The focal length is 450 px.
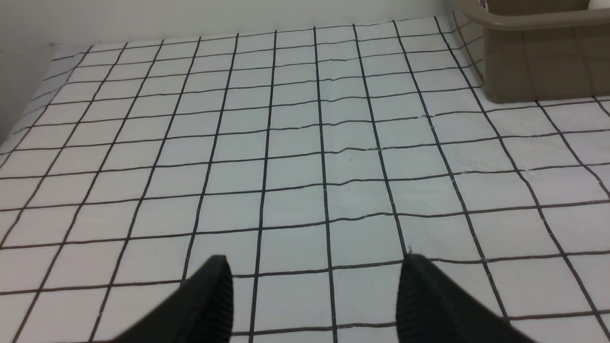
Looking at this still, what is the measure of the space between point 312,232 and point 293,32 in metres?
0.32

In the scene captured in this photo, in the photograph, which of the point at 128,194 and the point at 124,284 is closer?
the point at 124,284

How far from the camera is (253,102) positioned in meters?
0.43

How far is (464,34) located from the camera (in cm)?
44.4

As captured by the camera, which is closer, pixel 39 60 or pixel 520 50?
pixel 520 50

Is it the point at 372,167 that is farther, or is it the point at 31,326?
the point at 372,167

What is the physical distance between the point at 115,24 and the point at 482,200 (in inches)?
18.60

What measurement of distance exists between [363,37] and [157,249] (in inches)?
13.38

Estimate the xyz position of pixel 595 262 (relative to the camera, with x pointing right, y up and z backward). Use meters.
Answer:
(0.173, -0.054, -0.265)

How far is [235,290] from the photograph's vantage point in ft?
0.89

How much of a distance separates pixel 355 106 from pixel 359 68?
0.07 metres

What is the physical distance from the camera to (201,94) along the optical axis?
0.45m

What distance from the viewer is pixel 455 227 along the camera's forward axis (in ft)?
0.96

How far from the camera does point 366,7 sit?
535mm

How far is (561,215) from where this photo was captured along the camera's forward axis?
29.4cm

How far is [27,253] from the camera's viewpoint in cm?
30.8

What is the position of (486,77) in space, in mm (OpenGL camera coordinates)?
(154, 80, -380)

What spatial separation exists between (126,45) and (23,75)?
0.16 m

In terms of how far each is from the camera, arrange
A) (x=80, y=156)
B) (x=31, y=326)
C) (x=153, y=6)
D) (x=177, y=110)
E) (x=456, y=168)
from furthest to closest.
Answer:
(x=153, y=6)
(x=177, y=110)
(x=80, y=156)
(x=456, y=168)
(x=31, y=326)

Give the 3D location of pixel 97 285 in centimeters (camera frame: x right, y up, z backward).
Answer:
(-13.2, -7.2, -28.4)

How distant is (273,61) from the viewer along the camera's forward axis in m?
0.49

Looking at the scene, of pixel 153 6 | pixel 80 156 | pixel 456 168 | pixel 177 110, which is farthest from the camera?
pixel 153 6

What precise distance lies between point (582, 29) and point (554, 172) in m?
0.11
